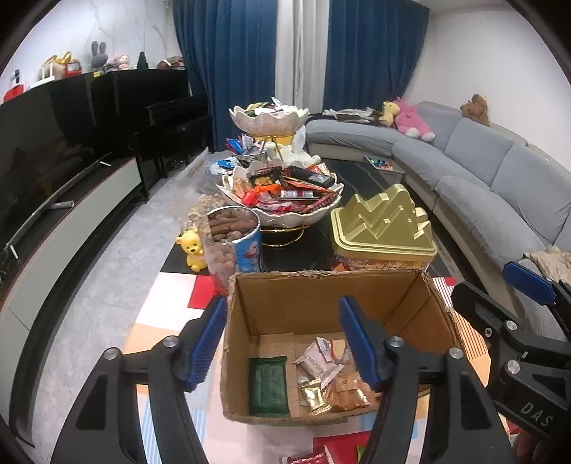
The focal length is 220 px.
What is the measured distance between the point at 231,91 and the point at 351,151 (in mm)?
1477

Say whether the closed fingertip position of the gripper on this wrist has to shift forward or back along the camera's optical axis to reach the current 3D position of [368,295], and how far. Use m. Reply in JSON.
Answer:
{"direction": "forward", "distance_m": 0.128}

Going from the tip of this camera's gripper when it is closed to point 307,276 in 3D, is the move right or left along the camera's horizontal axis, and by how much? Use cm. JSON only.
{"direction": "right", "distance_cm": 2.6}

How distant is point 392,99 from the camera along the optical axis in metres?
1.949

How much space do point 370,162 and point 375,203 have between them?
143.6 cm

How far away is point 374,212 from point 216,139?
2.450 metres

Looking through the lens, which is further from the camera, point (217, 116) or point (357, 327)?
point (217, 116)

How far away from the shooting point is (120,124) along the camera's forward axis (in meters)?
1.095

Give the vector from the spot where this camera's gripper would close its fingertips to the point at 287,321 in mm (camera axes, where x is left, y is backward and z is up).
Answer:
(-6, -156, -72)

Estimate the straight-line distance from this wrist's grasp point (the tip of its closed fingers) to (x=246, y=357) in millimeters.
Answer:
169

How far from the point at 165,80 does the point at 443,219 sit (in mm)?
2600

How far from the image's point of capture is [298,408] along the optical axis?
0.227m

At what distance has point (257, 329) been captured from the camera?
300 millimetres

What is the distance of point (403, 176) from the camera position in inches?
58.11

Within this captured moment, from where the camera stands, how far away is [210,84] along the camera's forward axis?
1.896 m

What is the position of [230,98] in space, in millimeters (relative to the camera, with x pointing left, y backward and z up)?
(583, -2008, 1597)

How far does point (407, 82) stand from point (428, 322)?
2.893m

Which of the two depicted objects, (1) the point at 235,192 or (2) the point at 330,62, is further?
(2) the point at 330,62

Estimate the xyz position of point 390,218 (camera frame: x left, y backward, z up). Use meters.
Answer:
(-0.176, -0.329, 0.040)

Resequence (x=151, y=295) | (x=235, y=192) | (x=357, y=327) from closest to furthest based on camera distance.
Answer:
(x=357, y=327) → (x=151, y=295) → (x=235, y=192)

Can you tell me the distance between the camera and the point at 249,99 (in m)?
2.023

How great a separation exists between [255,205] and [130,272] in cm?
91.4

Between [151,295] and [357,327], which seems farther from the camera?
[151,295]

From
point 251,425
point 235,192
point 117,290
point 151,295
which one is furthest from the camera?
point 117,290

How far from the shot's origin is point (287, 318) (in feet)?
0.931

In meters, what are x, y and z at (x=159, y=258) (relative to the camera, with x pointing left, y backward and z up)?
(0.644, -1.015, -0.085)

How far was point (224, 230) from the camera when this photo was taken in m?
0.351
